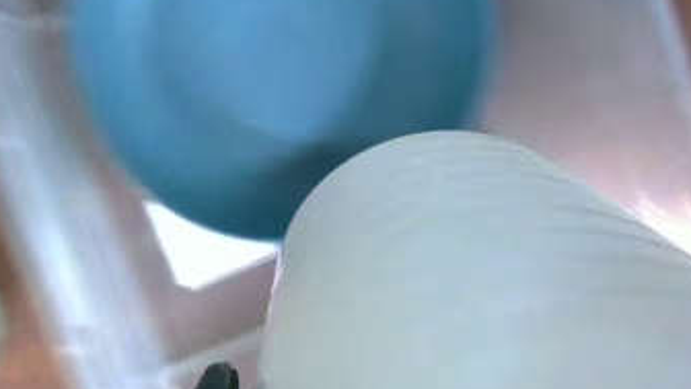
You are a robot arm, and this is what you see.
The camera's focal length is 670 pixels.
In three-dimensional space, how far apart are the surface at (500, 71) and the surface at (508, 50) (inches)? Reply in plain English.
That's roughly 0.6 inches.

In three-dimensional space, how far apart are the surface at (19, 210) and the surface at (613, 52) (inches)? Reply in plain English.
That's roughly 14.5 inches.

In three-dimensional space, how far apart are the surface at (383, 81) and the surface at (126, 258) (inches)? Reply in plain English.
That's roughly 6.8 inches.

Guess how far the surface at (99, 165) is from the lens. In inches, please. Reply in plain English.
14.2 inches from the camera.

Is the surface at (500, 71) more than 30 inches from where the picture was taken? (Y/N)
N.

